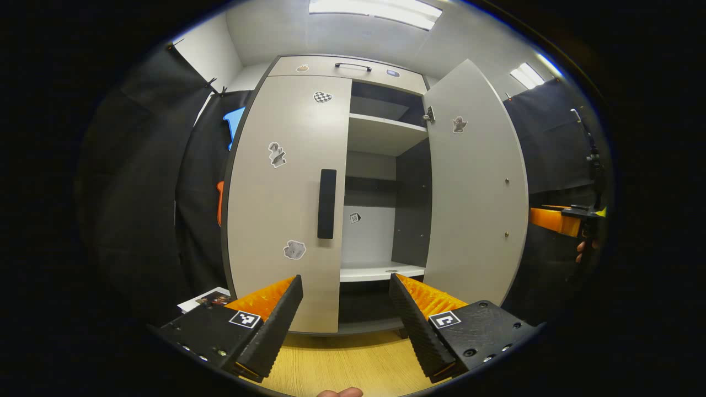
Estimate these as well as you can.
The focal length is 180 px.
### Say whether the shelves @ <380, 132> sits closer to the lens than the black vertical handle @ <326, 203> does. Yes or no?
No.

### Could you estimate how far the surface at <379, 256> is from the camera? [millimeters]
717

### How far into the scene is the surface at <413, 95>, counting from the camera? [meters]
0.438

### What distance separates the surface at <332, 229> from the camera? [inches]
12.7

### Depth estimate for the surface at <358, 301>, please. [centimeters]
65.5

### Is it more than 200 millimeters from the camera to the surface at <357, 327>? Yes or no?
Yes.

